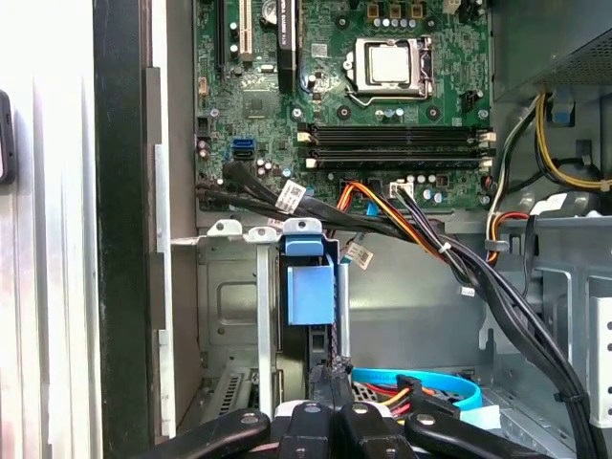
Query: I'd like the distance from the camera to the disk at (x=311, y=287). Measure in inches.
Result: Close to 6.7 inches.
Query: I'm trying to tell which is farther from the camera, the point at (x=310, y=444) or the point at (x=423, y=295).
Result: The point at (x=423, y=295) sits farther back.
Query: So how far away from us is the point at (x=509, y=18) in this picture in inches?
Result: Roughly 12.0 inches from the viewpoint.
